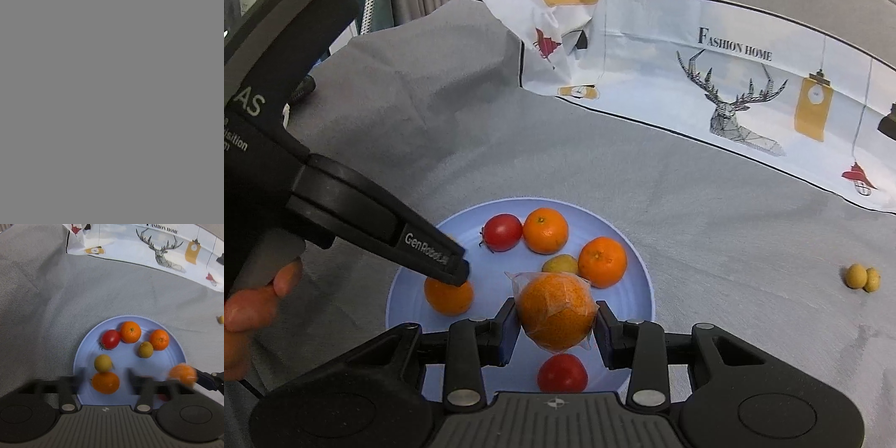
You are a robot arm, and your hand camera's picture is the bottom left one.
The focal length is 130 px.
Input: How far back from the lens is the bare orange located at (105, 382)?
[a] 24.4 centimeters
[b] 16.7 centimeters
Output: b
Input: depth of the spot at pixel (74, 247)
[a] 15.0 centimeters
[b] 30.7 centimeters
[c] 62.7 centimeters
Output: b
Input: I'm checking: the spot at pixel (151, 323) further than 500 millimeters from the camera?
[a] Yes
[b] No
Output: b
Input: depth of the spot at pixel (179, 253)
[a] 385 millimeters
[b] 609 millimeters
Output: a
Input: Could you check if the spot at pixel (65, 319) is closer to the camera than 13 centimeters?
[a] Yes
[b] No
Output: b
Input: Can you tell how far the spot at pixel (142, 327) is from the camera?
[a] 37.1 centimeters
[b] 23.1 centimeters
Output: b
